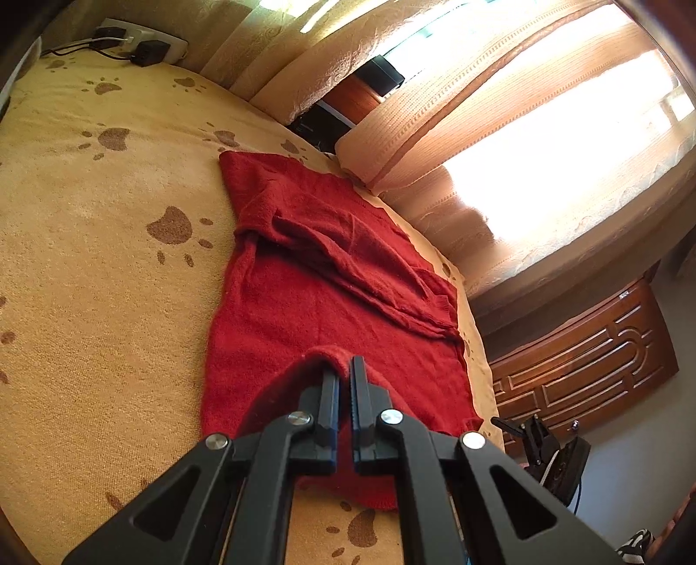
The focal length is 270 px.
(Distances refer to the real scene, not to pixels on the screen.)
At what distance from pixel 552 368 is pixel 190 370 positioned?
7.403 ft

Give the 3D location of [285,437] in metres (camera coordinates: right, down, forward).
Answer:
(-0.016, 0.040, 0.068)

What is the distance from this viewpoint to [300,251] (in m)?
0.261

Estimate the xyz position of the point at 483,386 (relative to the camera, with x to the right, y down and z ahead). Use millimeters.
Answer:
(315, 203, 518)

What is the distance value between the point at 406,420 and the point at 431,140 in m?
0.470

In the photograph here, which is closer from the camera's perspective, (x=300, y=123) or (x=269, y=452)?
(x=269, y=452)

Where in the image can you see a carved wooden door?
(587, 361)

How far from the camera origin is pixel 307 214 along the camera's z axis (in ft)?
0.939

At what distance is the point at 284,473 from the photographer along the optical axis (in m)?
0.055

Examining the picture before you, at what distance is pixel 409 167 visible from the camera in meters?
0.441

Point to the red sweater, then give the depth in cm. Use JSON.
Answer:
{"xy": [305, 269], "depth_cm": 26.9}

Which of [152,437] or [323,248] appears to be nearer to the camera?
[152,437]

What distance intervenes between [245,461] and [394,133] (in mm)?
461

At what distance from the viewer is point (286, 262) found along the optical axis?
251mm

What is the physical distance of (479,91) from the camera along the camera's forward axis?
0.970ft

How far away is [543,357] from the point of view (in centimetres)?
162.1

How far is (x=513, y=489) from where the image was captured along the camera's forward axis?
47 mm

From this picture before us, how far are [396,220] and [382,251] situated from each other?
0.823 feet

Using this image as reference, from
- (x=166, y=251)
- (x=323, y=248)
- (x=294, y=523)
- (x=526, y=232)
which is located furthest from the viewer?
(x=526, y=232)
